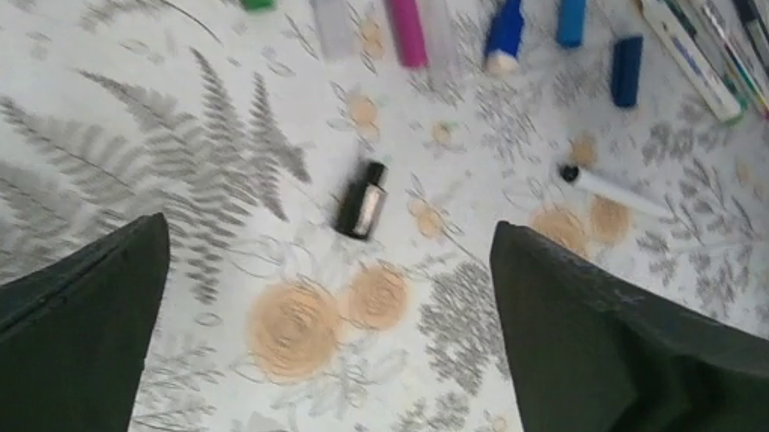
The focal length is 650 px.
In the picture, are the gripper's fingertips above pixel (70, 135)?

No

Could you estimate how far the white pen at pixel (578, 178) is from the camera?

339 millimetres

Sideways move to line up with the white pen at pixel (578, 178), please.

Right 129 millimetres

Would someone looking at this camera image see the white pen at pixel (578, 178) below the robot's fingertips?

No

